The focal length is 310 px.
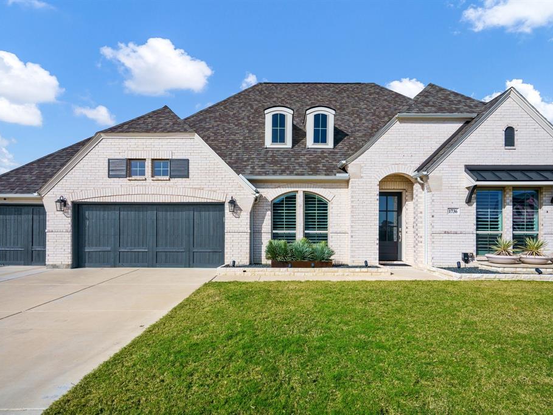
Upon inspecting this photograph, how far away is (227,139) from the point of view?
14.8 meters

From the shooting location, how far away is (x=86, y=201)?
12507 mm

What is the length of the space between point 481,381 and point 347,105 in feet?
48.4

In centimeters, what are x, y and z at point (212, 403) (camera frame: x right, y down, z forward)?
(-72, 220, 347)

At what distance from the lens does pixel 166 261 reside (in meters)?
12.5

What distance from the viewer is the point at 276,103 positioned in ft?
55.0

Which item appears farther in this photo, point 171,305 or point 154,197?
point 154,197

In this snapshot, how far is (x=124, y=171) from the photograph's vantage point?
12.4m

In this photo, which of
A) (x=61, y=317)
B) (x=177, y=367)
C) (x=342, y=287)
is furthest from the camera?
(x=342, y=287)

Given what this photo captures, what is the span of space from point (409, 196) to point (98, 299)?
11798mm

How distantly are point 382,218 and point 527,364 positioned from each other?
31.5 feet

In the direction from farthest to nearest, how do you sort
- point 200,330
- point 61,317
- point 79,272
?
point 79,272
point 61,317
point 200,330

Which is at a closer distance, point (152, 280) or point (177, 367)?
point (177, 367)

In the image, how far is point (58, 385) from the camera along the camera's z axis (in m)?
4.01

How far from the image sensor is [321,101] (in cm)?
1664

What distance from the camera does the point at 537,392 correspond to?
3.57 m

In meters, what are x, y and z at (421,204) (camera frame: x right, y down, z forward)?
(5.73, -0.11, 11.81)

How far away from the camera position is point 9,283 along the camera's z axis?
32.9 ft

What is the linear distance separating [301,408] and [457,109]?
43.1ft

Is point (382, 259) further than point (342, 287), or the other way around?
point (382, 259)

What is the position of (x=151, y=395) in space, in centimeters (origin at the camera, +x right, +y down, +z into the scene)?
(-146, 220, 363)

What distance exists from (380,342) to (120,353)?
13.3ft

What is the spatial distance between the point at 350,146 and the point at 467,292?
26.1 feet
